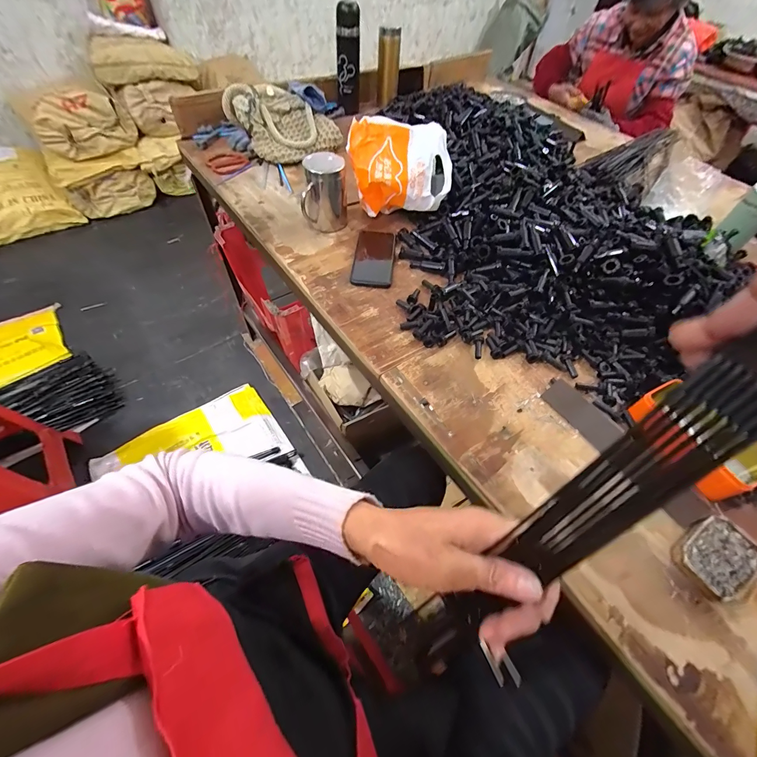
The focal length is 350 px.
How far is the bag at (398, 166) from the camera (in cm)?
70.4
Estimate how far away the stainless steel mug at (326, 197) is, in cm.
69.1
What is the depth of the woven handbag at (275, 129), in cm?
88.3
